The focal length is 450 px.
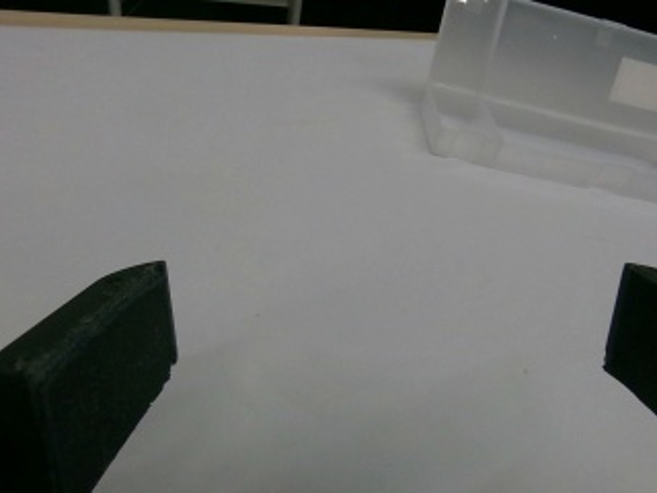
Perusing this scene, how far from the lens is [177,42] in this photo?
0.38 m

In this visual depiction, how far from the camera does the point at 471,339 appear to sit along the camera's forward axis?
18.0 cm

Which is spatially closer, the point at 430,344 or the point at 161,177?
the point at 430,344

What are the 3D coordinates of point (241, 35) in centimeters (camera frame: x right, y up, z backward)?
(-8.1, 19.7, -42.0)

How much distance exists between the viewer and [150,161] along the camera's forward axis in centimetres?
24.0

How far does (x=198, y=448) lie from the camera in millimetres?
132

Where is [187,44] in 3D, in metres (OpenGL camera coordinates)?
(-0.118, 0.170, -0.379)

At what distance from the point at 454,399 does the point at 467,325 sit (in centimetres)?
3.8

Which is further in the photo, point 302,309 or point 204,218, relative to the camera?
point 204,218

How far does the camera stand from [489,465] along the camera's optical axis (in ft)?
0.46

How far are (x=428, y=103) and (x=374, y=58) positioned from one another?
0.410ft

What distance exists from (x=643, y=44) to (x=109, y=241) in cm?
39.3

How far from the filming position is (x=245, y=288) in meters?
0.18

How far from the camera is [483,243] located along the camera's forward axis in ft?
0.77

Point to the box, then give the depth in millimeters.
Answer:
[563,93], 349 millimeters

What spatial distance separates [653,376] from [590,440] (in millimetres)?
97

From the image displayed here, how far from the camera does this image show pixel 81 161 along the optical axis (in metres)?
0.23

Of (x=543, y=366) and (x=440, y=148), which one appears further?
(x=440, y=148)
